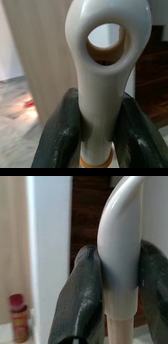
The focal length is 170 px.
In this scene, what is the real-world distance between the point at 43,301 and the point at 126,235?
820mm

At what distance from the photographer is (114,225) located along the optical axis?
2.70 inches

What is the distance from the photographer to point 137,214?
67mm

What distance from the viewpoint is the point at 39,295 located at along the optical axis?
0.82 meters

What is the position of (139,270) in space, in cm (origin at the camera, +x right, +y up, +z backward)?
(2.7, -0.5, -7.9)

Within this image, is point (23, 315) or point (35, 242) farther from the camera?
point (23, 315)

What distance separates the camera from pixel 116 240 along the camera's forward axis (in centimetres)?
7.1

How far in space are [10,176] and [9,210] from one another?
181mm

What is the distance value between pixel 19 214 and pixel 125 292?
0.99 meters

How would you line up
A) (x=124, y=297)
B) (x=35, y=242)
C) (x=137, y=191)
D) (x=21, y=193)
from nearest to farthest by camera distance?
(x=137, y=191) < (x=124, y=297) < (x=35, y=242) < (x=21, y=193)

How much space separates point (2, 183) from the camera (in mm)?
917

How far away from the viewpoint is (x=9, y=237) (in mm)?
992

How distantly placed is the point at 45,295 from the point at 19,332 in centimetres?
35.9

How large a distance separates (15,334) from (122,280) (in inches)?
43.96

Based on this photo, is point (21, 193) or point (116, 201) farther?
point (21, 193)

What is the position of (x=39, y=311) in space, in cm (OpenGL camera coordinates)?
(-21.0, -24.6, -84.6)

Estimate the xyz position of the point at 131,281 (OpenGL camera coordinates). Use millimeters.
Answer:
(24, -11, -83)

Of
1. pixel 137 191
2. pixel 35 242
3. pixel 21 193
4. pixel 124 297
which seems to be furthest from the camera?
pixel 21 193

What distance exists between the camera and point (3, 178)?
35.95 inches

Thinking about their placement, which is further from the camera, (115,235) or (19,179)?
(19,179)

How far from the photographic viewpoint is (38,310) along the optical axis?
845 millimetres

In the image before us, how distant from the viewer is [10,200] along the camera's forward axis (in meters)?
0.94
